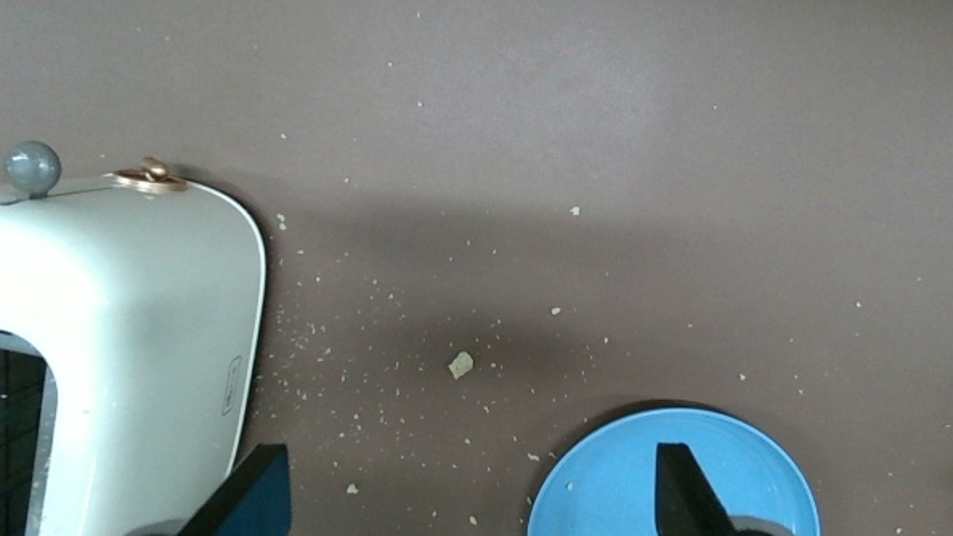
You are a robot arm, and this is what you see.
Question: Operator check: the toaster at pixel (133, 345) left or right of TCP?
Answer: Left.

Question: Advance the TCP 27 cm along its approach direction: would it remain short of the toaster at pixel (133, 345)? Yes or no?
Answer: No.

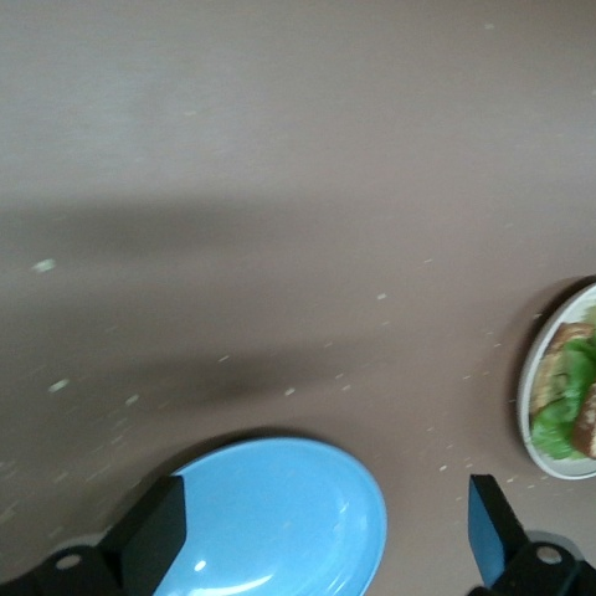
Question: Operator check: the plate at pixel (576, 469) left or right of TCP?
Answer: Right.

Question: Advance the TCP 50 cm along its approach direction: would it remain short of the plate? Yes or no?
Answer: No.

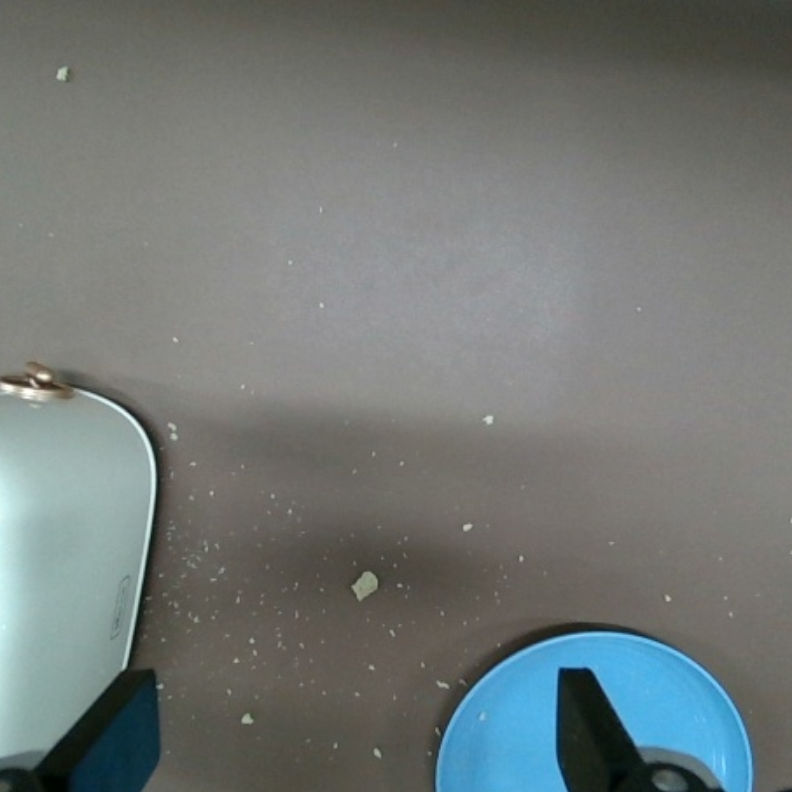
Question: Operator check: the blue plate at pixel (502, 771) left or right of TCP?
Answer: Right.

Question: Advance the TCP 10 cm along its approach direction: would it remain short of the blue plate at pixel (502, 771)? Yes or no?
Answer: Yes.

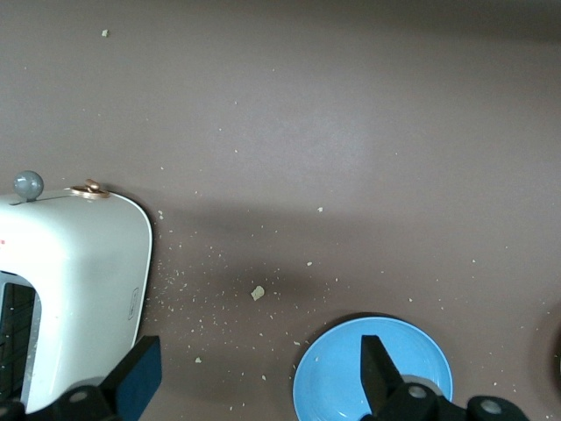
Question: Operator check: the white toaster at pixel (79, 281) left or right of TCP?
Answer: Left.

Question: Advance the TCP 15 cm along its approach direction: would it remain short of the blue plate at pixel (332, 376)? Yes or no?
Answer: Yes.

